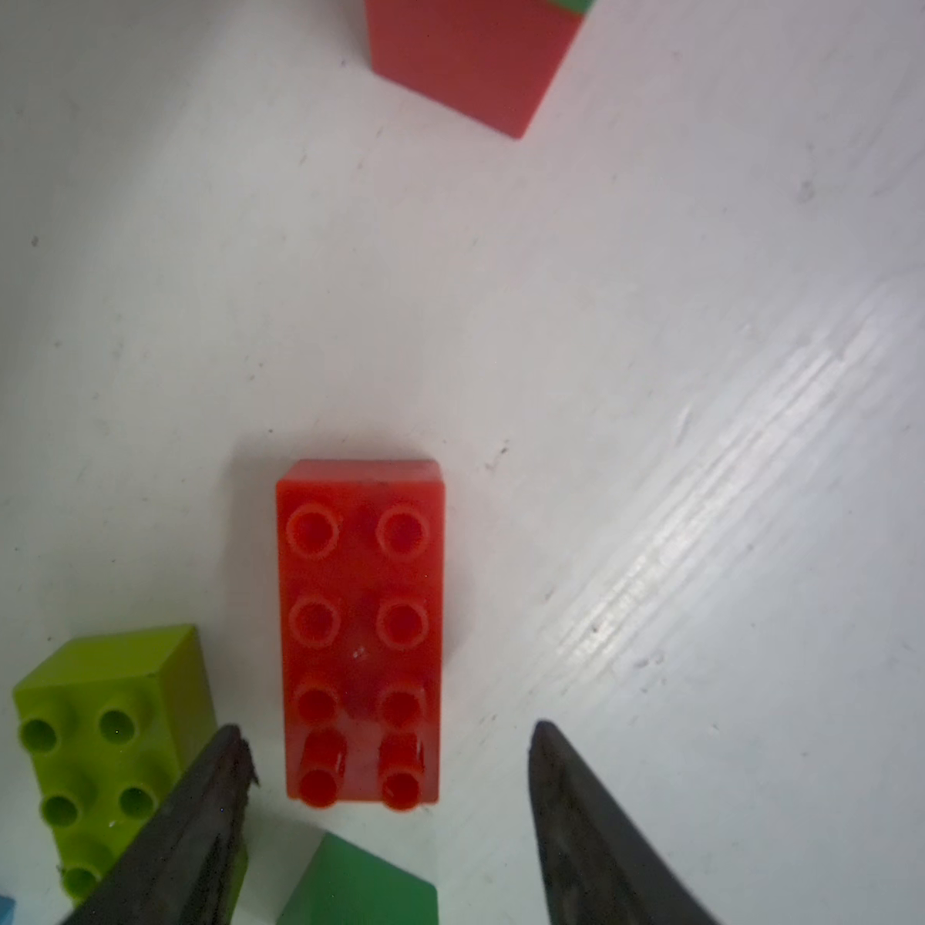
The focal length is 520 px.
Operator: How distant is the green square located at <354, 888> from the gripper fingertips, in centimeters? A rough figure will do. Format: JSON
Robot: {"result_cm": 5}
